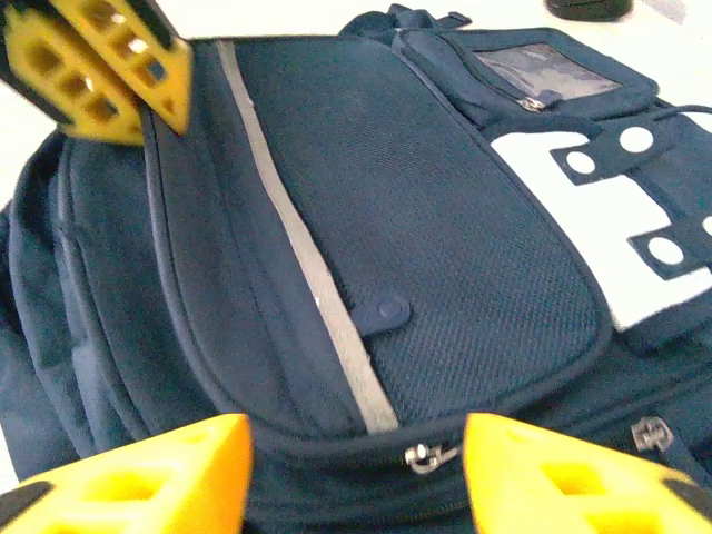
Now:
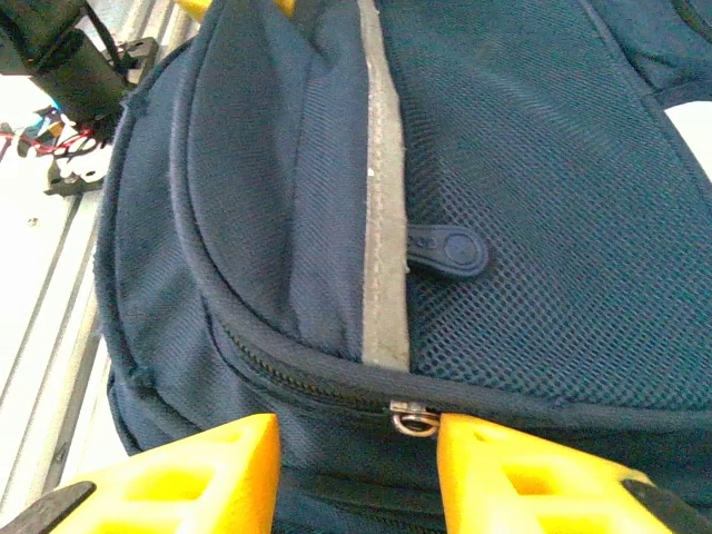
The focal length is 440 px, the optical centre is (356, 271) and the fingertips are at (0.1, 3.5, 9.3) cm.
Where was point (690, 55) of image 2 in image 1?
[493, 101]
